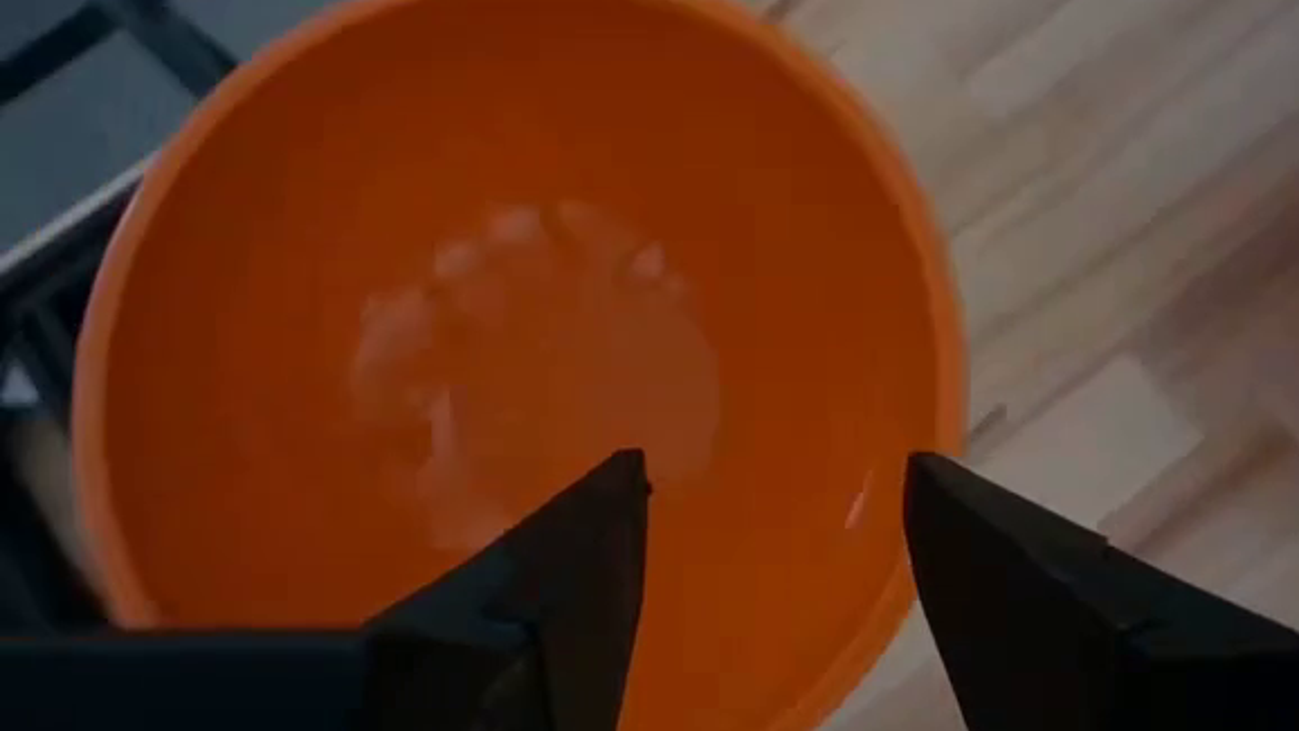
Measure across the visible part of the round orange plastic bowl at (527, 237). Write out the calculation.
Real size ≈ 21.7 cm
Edges: (123, 226), (951, 452)
Size in the image = sqrt((951 - 123)^2 + (452 - 226)^2) = 858 px
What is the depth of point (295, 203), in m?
0.202
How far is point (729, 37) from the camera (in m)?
0.193
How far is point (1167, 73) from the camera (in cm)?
28.5
